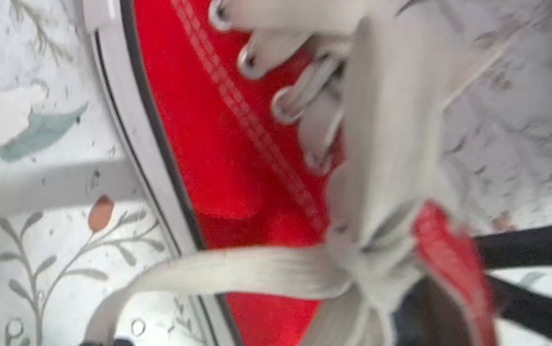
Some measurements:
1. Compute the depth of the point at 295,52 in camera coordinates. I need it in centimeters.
12 centimeters
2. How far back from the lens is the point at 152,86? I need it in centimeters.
11 centimeters
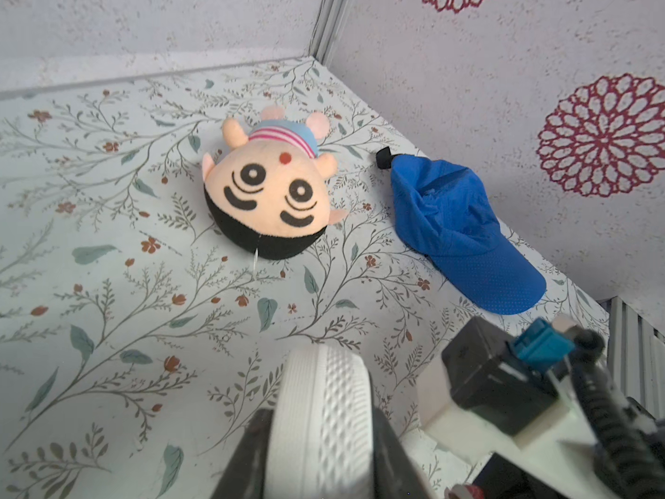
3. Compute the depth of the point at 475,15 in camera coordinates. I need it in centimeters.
53 centimeters
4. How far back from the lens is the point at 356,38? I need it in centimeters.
67 centimeters
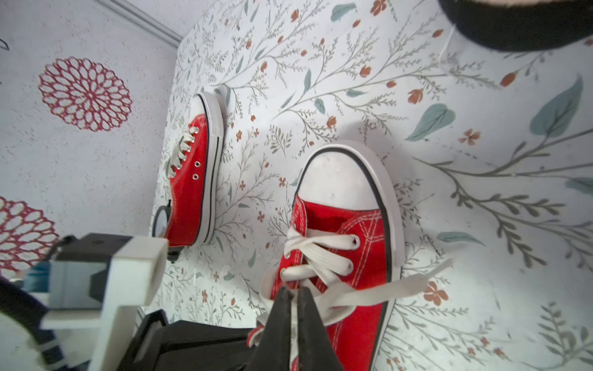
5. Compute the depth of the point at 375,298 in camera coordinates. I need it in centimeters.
11 centimeters
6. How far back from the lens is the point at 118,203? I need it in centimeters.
58 centimeters
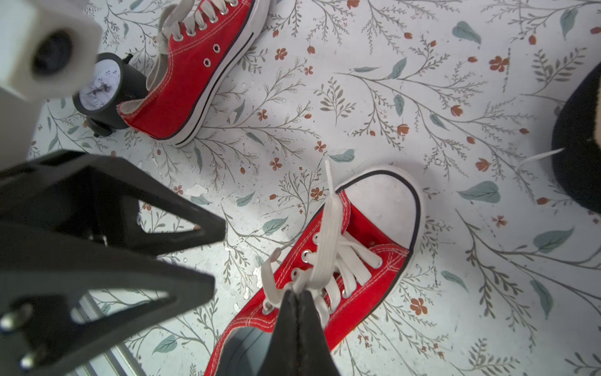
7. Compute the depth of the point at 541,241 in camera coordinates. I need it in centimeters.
18 centimeters
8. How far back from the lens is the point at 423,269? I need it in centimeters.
20 centimeters
